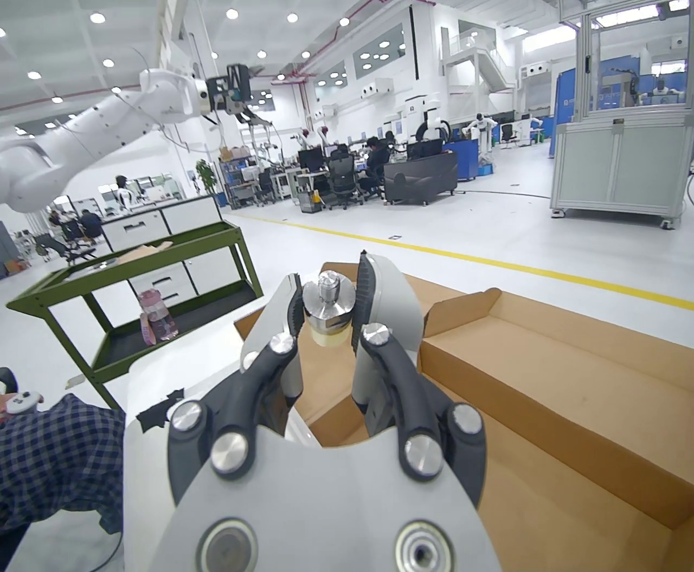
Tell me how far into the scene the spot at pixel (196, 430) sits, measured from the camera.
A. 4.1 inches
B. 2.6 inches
B

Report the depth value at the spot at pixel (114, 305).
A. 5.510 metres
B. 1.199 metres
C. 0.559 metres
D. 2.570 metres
D

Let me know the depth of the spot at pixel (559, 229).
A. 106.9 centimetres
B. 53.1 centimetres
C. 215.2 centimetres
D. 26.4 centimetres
C

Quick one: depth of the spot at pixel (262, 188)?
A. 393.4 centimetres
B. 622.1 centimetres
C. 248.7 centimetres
B

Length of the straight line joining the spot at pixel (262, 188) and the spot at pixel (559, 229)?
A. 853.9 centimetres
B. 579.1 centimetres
B

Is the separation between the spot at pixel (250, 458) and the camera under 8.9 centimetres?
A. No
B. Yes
B

